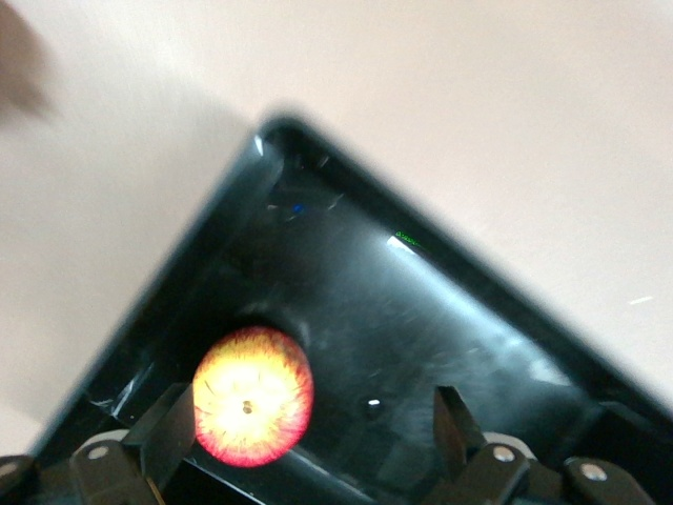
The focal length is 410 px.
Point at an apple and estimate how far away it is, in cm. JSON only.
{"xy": [253, 379], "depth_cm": 22.1}
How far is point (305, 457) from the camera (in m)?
0.300
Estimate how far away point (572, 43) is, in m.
0.274
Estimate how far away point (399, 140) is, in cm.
27.3
